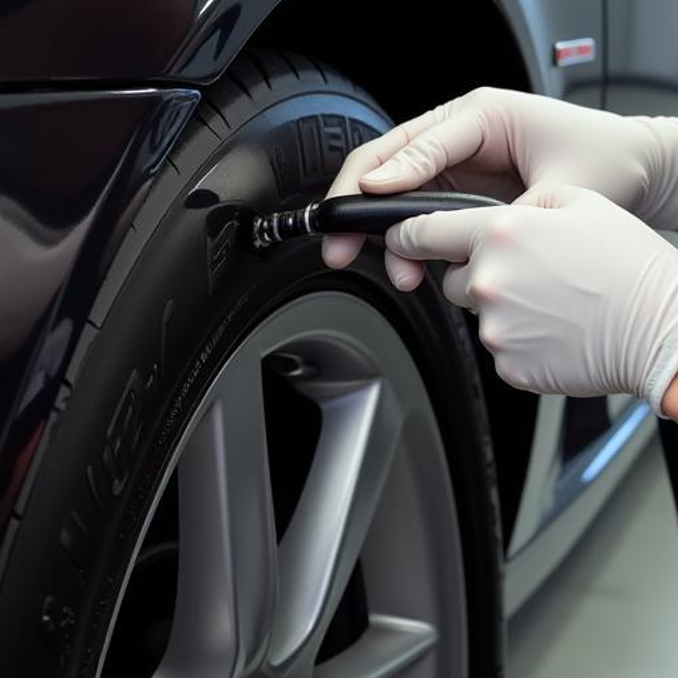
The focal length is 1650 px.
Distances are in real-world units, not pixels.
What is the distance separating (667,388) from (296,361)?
0.83 ft

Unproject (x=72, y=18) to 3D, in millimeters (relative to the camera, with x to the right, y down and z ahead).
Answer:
(-127, -153, 785)

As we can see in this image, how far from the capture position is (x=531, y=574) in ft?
5.80

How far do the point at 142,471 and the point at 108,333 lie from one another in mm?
81

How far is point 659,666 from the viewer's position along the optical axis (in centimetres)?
216

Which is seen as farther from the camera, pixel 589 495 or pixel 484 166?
pixel 589 495

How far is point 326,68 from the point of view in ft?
3.56

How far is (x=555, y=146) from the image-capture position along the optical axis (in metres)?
1.28

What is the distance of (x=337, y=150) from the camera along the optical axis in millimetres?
1078

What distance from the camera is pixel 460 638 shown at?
1.28 metres

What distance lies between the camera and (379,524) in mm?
1234

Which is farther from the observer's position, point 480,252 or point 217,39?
point 480,252

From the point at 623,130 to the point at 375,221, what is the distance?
416 mm

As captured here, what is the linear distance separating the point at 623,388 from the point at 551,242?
0.11 m

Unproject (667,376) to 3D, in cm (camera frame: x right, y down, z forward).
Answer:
(21, 2, 106)

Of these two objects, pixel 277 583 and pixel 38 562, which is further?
pixel 277 583

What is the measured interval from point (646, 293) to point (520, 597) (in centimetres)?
74

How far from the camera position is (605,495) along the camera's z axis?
215 cm

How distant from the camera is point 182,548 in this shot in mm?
1020

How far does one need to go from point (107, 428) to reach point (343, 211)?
246 mm

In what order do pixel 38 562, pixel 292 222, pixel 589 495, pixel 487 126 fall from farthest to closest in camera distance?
pixel 589 495
pixel 487 126
pixel 292 222
pixel 38 562

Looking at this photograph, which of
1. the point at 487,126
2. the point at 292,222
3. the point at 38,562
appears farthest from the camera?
the point at 487,126

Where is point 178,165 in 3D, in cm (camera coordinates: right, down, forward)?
(-8, -9, 87)
